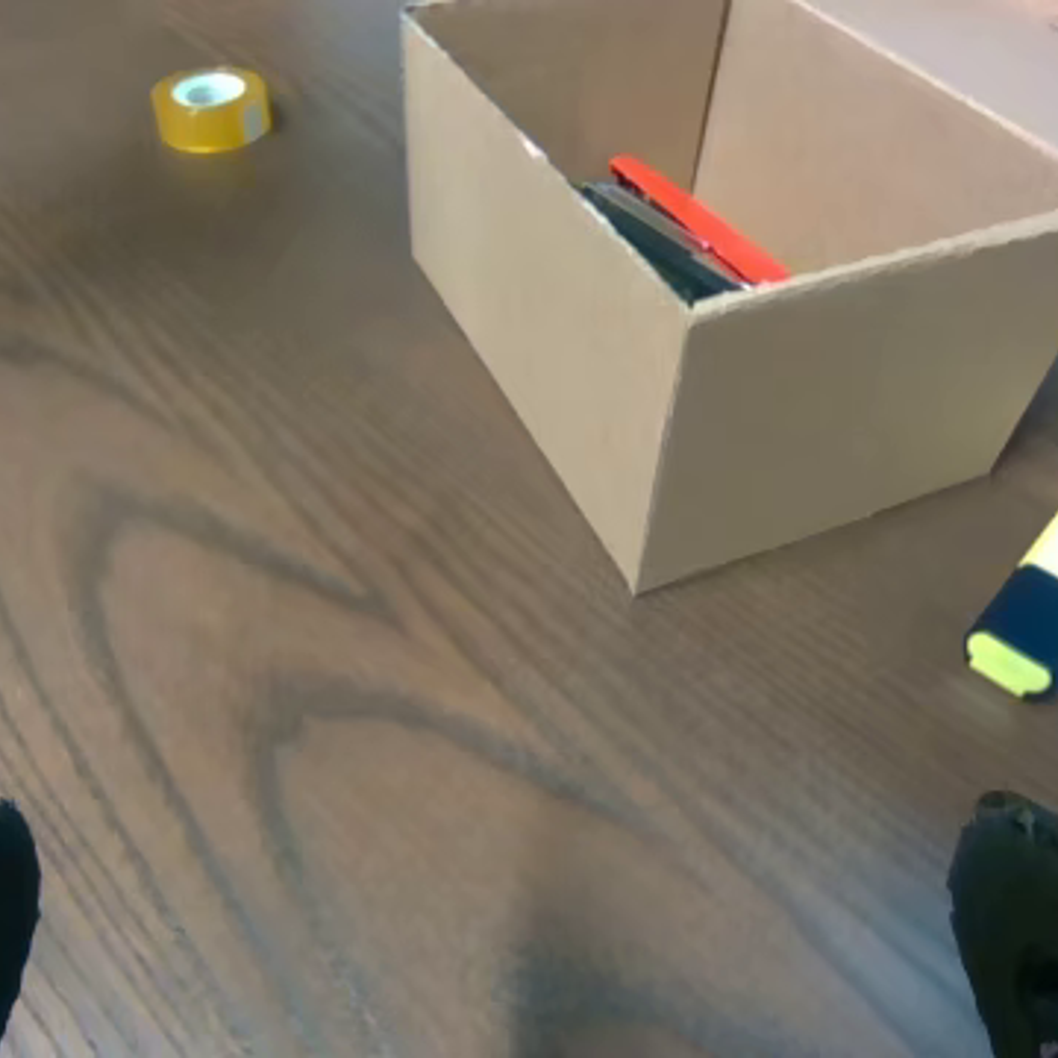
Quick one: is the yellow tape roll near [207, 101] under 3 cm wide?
No.
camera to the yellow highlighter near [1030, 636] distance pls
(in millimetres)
Somewhere near 253 mm.
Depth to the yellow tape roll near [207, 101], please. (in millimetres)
451 mm from the camera.
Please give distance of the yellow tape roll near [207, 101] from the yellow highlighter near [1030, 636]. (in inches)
16.2 in or so.
